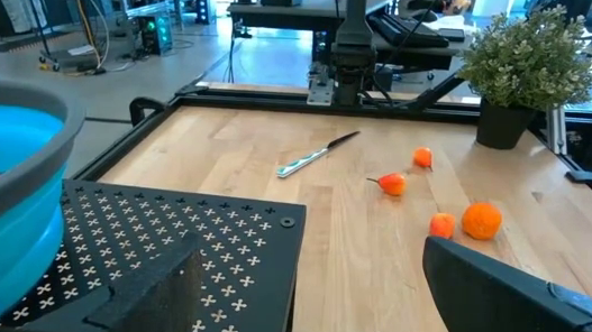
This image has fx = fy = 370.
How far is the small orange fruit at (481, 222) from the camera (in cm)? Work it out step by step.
Physical span ≈ 4.2 cm
Edge pixels: (481, 203), (481, 239)
Apparent span = 239 − 203 = 36 px
Depth = focal length × physical span ÷ apparent span = 370 × 4.2 ÷ 36 = 43.2 cm
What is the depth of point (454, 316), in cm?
9.1
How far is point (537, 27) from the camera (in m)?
0.529
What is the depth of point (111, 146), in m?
0.600
